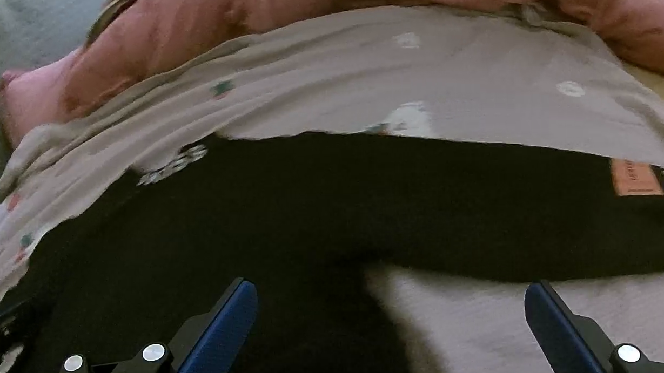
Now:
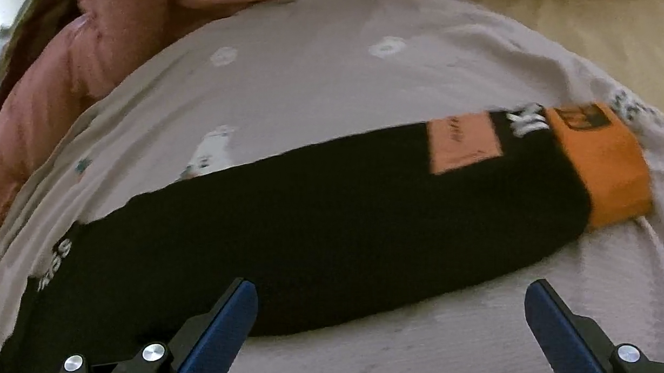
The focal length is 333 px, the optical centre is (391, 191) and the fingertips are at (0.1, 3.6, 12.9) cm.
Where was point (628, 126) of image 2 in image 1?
out of view
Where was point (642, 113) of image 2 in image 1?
out of view
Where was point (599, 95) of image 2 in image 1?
out of view
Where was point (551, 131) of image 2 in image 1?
out of view
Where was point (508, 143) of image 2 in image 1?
out of view
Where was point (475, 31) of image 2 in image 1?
[639, 100]
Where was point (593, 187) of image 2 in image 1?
out of view
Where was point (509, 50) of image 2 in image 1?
[663, 123]
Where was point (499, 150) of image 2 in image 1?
[662, 192]
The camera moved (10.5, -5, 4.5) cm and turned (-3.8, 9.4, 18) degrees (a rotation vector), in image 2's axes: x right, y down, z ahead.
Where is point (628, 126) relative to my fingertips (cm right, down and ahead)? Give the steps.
In image 1: out of view, so can't triangulate
Depth ~ 16.9 cm
Right of the camera ~ 15.1 cm
Down from the camera ~ -4.1 cm
Offset = (right, down, depth) - fingertips = (15.1, -4.1, 16.9) - (0.1, 3.6, 12.9) = (15.0, -7.7, 4.0) cm
Between the fingers? no
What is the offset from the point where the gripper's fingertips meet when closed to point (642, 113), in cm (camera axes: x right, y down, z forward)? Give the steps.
In image 1: out of view, so can't triangulate
Depth ~ 16.4 cm
Right of the camera ~ 16.2 cm
Down from the camera ~ -5.0 cm
Offset = (right, down, depth) - fingertips = (16.2, -5.0, 16.4) - (0.1, 3.6, 12.9) = (16.1, -8.6, 3.5) cm
Between the fingers? no
